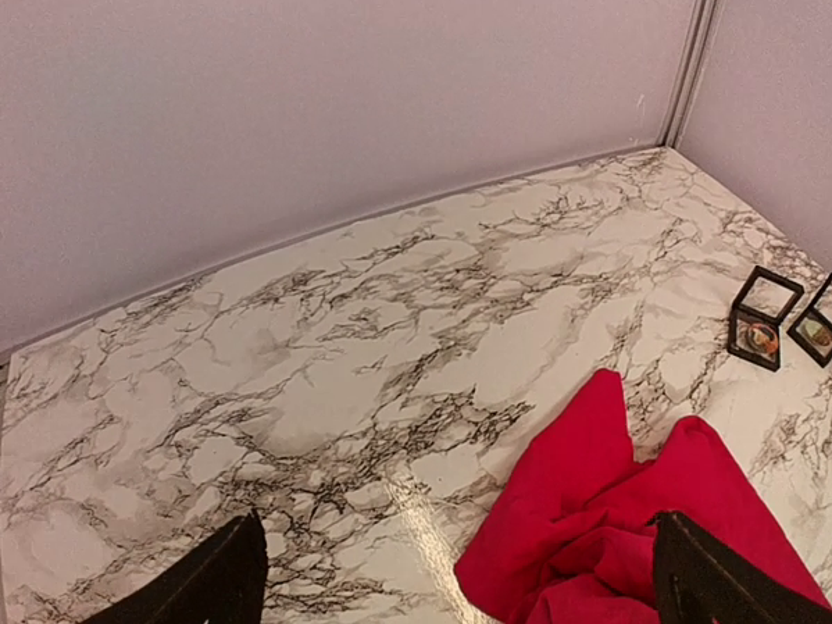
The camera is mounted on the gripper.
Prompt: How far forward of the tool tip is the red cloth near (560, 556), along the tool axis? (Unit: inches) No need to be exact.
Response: Roughly 5in

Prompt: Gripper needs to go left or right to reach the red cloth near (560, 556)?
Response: Right

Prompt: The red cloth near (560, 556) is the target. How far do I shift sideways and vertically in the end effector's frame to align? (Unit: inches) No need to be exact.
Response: Right by 3in / down by 7in

